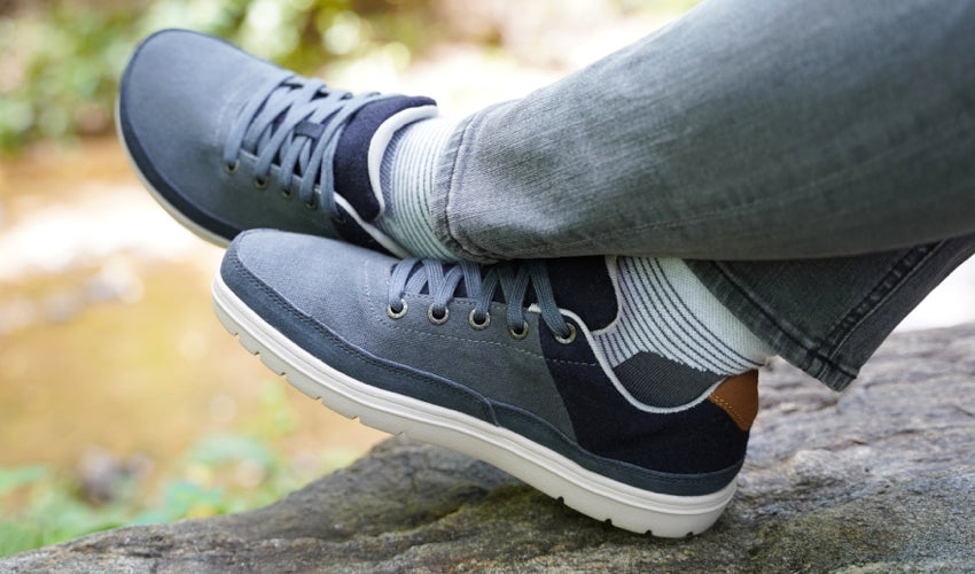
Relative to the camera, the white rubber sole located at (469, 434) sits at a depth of 0.624 m.
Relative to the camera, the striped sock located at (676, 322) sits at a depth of 0.571 m.
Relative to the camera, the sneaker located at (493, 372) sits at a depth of 0.608 m.
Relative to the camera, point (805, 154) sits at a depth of 0.482 m.
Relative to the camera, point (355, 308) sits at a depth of 0.628 m.
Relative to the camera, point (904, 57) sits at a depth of 0.460 m.
